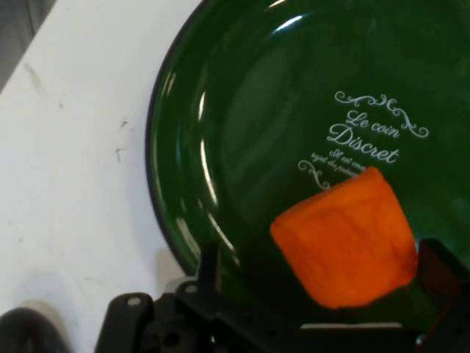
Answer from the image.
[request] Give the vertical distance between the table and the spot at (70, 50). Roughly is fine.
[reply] roughly 0.00 m
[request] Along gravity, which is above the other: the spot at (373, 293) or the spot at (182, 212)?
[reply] the spot at (373, 293)
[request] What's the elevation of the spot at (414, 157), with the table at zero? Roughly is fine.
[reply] roughly 0.00 m
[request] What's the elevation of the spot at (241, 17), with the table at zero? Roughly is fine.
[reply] roughly 0.02 m
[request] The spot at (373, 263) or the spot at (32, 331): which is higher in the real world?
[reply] the spot at (373, 263)
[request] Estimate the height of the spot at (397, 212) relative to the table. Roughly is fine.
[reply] roughly 0.05 m
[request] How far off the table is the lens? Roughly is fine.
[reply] roughly 0.25 m
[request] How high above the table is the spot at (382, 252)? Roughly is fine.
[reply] roughly 0.06 m
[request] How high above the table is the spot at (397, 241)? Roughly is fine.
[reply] roughly 0.06 m
